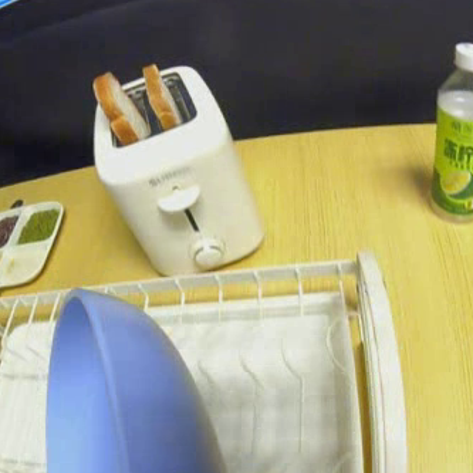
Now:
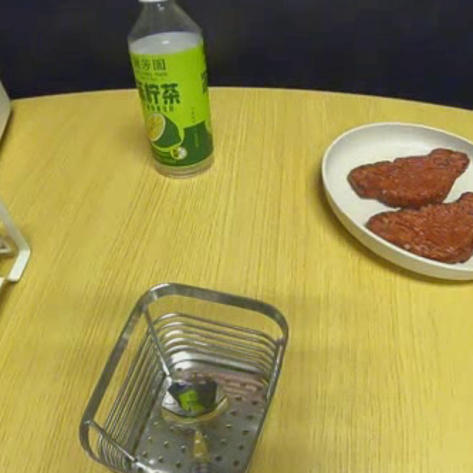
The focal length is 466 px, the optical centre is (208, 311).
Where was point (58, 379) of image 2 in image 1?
[468, 422]
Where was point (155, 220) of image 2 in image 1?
[468, 268]
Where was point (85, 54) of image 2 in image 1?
[283, 93]
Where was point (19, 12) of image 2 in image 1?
[206, 50]
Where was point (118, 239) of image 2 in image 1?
[451, 287]
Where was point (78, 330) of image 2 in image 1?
[464, 376]
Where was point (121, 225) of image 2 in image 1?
[444, 273]
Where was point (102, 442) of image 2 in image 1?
out of view
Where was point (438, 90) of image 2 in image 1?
out of view
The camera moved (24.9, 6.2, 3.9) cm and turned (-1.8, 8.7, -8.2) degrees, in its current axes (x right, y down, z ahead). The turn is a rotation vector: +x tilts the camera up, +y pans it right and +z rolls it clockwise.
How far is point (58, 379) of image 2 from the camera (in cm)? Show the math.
Match in image 1: (468, 422)
Lens distortion: too large to triangulate
Depth ≈ 31.8 cm
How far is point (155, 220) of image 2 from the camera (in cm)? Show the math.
Match in image 1: (468, 268)
Lens distortion: too large to triangulate
Depth ≈ 40.4 cm
